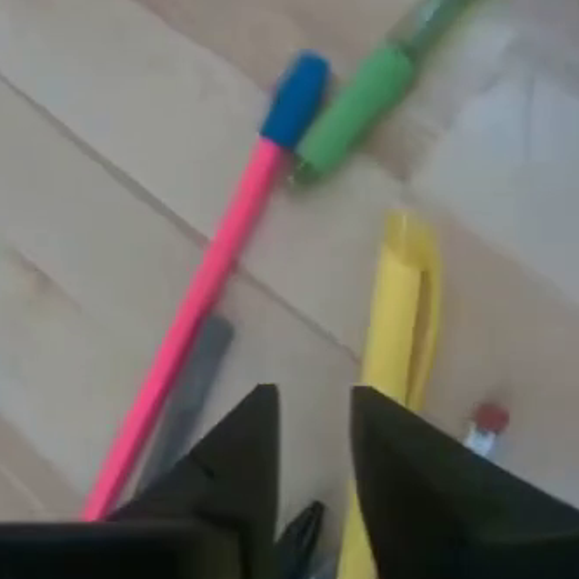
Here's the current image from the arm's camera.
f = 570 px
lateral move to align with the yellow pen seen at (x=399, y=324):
0.9 in to the right
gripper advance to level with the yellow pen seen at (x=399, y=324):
1.4 in
